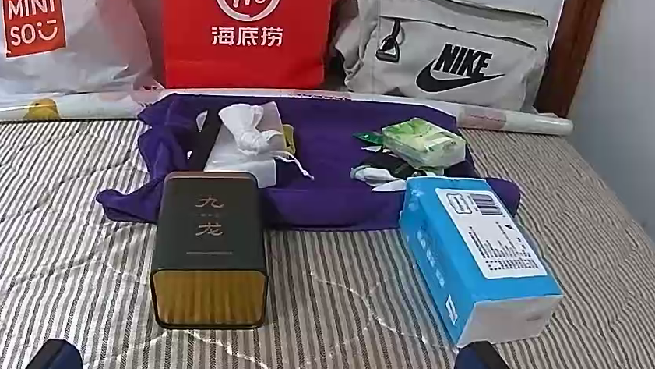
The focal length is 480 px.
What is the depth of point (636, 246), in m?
0.48
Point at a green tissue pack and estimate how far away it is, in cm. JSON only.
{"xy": [421, 142], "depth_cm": 45.7}
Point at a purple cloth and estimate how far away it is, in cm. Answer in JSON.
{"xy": [322, 193], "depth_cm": 43.8}
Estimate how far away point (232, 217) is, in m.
0.36
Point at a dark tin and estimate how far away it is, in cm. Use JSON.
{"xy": [209, 252], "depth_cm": 32.7}
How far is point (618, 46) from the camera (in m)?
0.64
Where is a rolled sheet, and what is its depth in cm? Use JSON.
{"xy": [65, 108], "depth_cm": 57.8}
